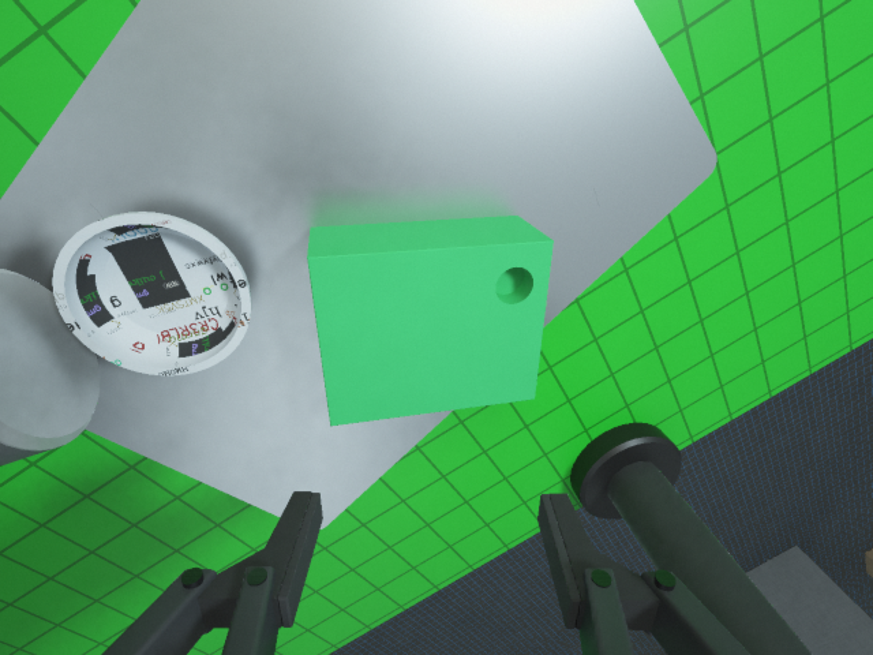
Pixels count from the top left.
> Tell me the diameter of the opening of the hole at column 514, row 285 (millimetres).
~20 mm
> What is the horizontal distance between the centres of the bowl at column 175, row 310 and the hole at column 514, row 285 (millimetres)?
~174 mm
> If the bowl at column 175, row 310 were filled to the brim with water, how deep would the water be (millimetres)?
~19 mm
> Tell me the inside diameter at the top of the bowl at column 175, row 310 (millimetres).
~76 mm
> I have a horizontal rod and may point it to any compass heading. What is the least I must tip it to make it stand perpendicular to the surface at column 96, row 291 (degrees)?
~42°
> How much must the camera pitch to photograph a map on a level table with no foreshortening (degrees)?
~30°
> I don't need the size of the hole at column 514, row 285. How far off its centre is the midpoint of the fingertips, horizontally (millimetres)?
~68 mm
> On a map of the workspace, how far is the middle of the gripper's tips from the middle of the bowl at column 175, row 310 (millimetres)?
~111 mm
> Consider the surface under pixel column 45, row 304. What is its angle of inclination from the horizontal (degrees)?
~90°
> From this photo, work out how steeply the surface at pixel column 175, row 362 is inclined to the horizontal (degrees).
~77°
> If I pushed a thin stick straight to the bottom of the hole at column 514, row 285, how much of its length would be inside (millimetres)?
~13 mm
